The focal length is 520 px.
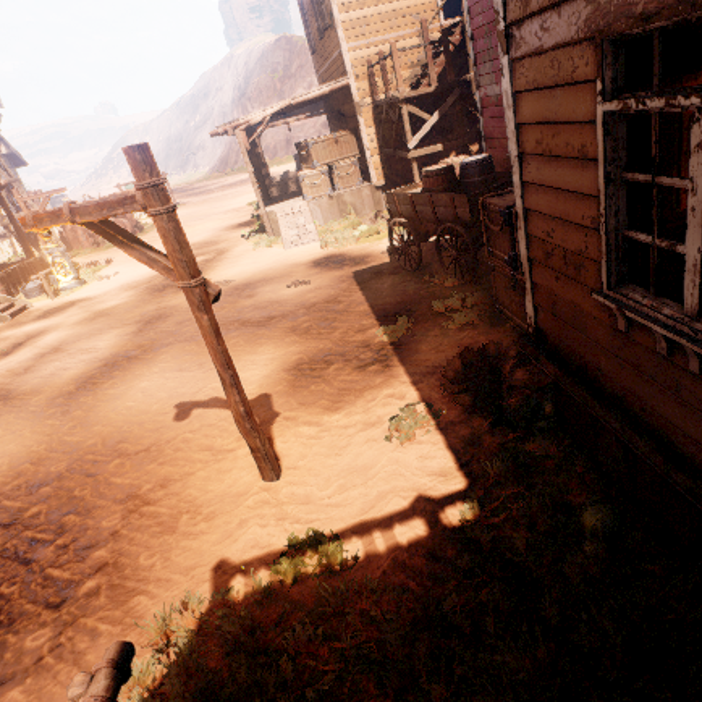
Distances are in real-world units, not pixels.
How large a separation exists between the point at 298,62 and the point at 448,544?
223ft

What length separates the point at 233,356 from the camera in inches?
366

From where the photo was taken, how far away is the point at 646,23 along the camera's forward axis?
7.62ft

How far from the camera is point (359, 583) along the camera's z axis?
13.4 feet

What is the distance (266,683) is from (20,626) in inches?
104

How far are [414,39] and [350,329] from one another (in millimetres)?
12018

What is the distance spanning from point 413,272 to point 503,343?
14.3 feet

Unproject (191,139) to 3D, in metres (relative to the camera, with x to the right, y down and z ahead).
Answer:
(-21.56, -28.91, 75.62)

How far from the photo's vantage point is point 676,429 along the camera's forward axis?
2902 millimetres

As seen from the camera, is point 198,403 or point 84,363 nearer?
point 198,403

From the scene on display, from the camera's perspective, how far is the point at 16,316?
55.8 ft

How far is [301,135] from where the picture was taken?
58.1m

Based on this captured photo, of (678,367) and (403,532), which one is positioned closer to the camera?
(678,367)

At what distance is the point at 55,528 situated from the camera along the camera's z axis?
5977 millimetres

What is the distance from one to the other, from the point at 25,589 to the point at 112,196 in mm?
3772

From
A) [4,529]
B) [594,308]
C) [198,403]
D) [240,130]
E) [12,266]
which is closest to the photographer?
[594,308]

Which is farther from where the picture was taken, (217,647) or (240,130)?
(240,130)

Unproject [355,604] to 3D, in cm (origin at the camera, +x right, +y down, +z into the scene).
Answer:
(4, 191, 382)

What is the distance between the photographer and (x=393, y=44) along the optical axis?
1301cm

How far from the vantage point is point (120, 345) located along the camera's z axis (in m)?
11.6

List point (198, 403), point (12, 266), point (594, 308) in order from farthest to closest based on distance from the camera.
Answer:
1. point (12, 266)
2. point (198, 403)
3. point (594, 308)

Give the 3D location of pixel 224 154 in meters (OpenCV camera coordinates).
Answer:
(-14.70, -23.10, 64.43)

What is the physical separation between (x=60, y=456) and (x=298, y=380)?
3.38 m
